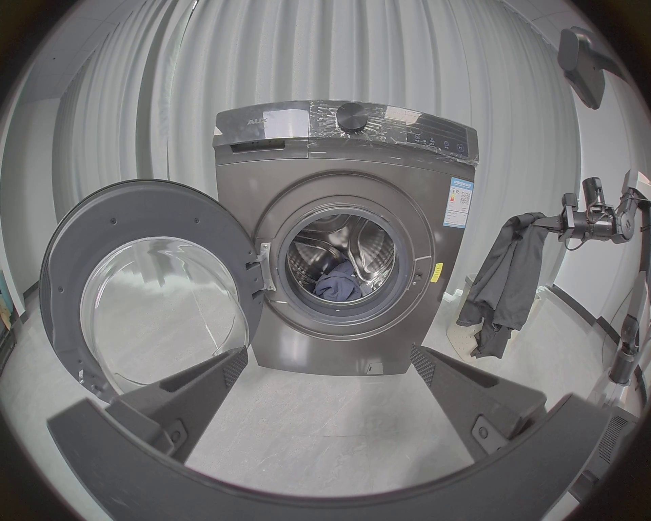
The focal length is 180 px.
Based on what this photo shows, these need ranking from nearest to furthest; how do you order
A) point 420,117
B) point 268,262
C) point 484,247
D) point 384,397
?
1. point 420,117
2. point 268,262
3. point 384,397
4. point 484,247

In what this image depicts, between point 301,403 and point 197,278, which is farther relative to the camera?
point 301,403

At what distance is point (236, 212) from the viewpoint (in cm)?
36.2

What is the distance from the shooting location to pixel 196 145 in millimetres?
747

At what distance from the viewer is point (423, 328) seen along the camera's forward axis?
18.86 inches

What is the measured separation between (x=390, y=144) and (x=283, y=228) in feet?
0.919

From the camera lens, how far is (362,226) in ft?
2.151

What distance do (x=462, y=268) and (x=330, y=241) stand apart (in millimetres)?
955

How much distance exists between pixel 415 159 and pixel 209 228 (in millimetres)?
400

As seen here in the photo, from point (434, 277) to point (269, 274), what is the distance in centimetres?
41.8

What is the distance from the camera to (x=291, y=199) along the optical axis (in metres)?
0.356

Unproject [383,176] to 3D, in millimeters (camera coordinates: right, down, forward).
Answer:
(113, -164, 315)

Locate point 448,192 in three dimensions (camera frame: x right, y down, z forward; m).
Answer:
(0.264, -0.146, 0.316)

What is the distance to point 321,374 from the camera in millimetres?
608

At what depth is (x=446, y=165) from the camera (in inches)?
11.45

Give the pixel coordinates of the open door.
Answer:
(148, 272)

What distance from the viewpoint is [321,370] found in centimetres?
59.5

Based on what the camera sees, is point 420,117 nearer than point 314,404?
Yes
